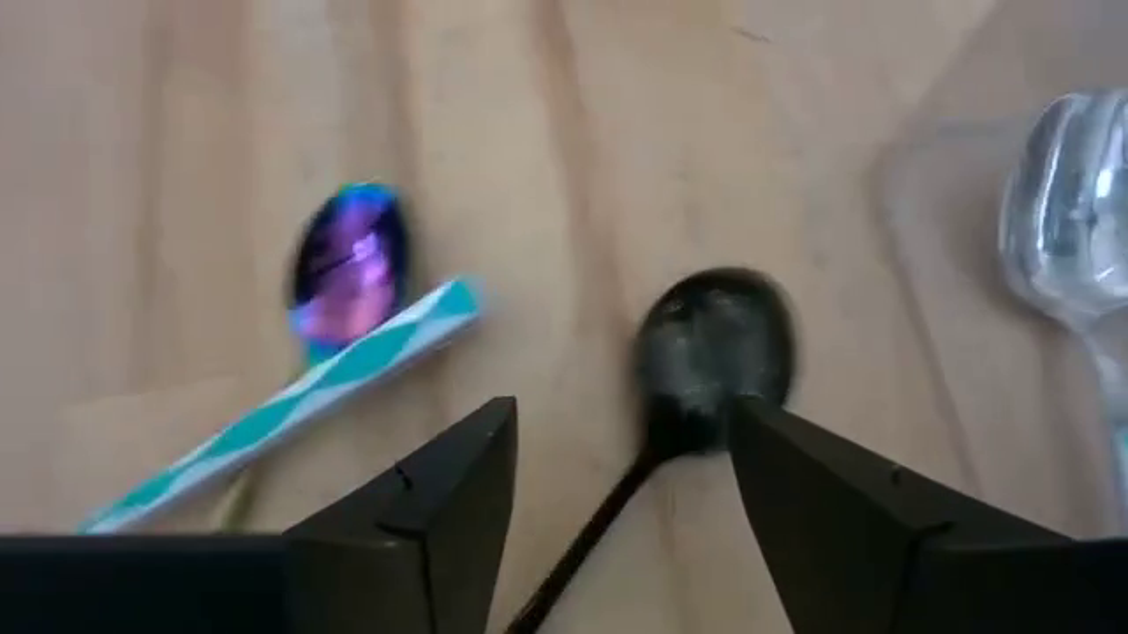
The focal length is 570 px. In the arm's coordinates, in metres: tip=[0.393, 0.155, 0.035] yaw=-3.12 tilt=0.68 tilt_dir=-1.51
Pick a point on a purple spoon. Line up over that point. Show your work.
Purple spoon: pixel (349, 265)
Going straight down, the gripper lands at: (612, 436)
Error right in the image ≈ -0.062 m
Error up in the image ≈ 0.037 m
Image right, in the arm's axes = (cos(yaw), sin(yaw)) = (cos(-3.12), sin(-3.12)) = (-1.000, -0.022)
Image up, in the arm's axes = (-sin(yaw), cos(yaw)) = (0.022, -1.000)
Move = error right × image right + error up × image up = -0.062 × (-1.000, -0.022) + 0.037 × (0.022, -1.000) = (0.063, -0.036) m
New position = tip + move = (0.393, 0.155) + (0.063, -0.036) = (0.456, 0.119) m
Length of the move = √(0.063² + (-0.036)²) = 0.073 m
Lined up to begin with (within 0.02 m)? 0.073 ≥ 0.02, so no
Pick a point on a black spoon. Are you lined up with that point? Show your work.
Black spoon: pixel (707, 360)
Going straight down, the gripper lands at: (612, 436)
Error right in the image ≈ 0.023 m
Error up in the image ≈ 0.017 m
Image right, in the arm's axes = (cos(yaw), sin(yaw)) = (cos(-3.12), sin(-3.12)) = (-1.000, -0.022)
Image up, in the arm's axes = (-sin(yaw), cos(yaw)) = (0.022, -1.000)
Move = error right × image right + error up × image up = 0.023 × (-1.000, -0.022) + 0.017 × (0.022, -1.000) = (-0.023, -0.018) m
New position = tip + move = (0.393, 0.155) + (-0.023, -0.018) = (0.370, 0.137) m
Length of the move = √((-0.023)² + (-0.018)²) = 0.029 m
Lined up (within 0.02 m)? 0.029 ≥ 0.02, so no
